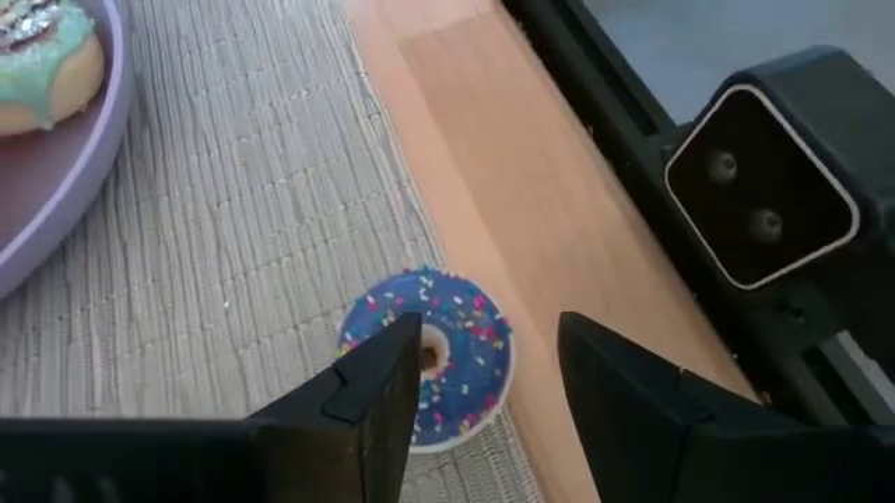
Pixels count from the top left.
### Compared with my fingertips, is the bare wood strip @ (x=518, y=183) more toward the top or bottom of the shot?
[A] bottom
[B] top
B

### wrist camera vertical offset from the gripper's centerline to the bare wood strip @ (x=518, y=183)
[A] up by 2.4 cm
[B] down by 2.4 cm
A

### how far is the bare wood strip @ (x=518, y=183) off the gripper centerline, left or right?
right by 1.4 cm

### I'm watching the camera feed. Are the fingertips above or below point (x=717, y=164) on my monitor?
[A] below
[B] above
A

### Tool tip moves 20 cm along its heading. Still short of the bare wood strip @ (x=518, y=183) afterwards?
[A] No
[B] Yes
A

